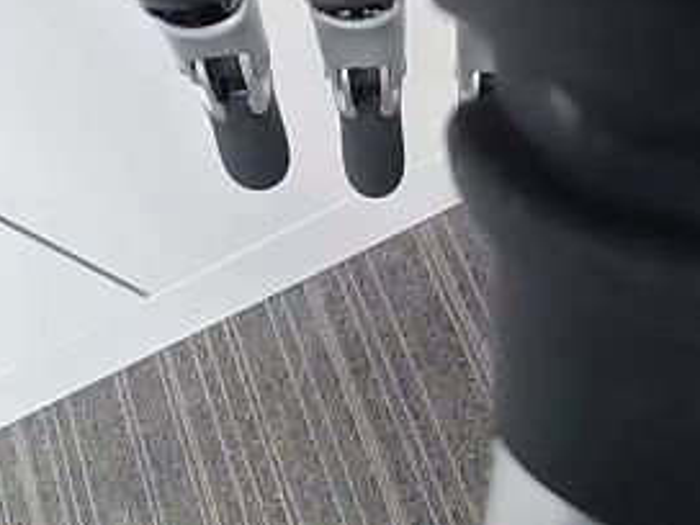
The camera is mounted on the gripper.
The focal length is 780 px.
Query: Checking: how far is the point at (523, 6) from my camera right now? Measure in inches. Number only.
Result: 2.4
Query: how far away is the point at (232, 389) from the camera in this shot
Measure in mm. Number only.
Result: 652
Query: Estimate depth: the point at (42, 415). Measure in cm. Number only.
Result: 71.0
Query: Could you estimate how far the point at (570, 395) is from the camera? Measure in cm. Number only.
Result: 6.4
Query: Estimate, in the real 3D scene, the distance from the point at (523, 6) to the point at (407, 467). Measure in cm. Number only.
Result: 54.6
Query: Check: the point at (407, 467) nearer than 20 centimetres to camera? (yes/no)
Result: no
